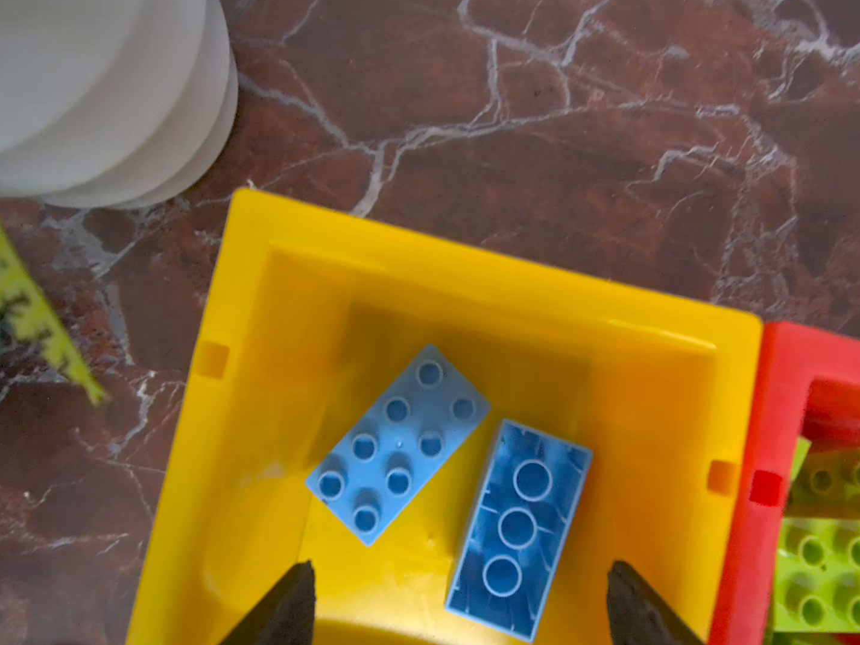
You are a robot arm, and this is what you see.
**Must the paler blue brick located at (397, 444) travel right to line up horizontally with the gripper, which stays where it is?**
Yes

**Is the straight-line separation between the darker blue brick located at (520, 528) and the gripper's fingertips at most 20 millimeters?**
No

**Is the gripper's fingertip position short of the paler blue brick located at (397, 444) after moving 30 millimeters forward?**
Yes

